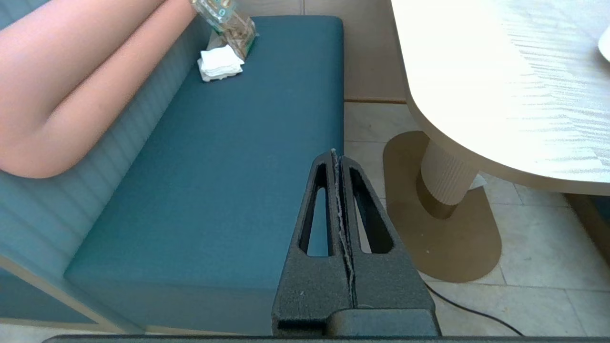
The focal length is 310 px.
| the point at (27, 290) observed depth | 61.1 cm. |
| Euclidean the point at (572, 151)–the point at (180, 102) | 88.3 cm. |
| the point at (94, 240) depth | 59.4 cm. |
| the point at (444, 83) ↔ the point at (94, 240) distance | 67.4 cm. |
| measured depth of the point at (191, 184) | 68.3 cm. |
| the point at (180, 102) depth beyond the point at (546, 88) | 48.2 cm. |
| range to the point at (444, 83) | 42.1 cm. |
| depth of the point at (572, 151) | 33.3 cm. |
